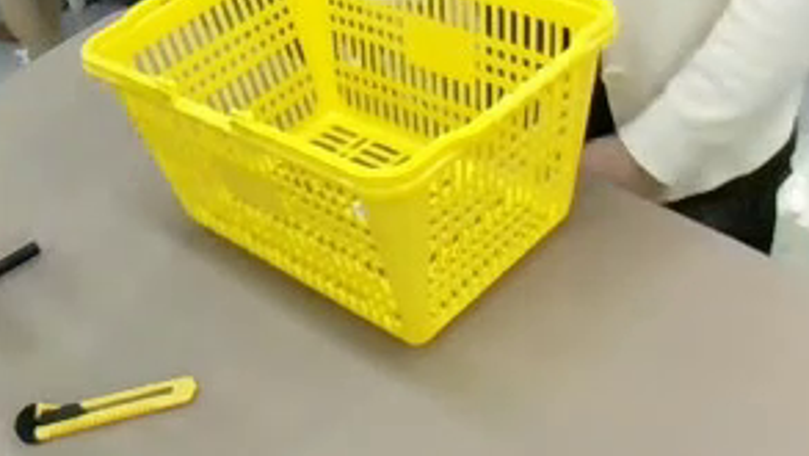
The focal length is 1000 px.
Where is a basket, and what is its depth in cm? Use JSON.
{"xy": [360, 109], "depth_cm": 91.0}
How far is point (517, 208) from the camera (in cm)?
69.0
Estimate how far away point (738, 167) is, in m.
0.794
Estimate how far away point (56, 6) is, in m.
2.771
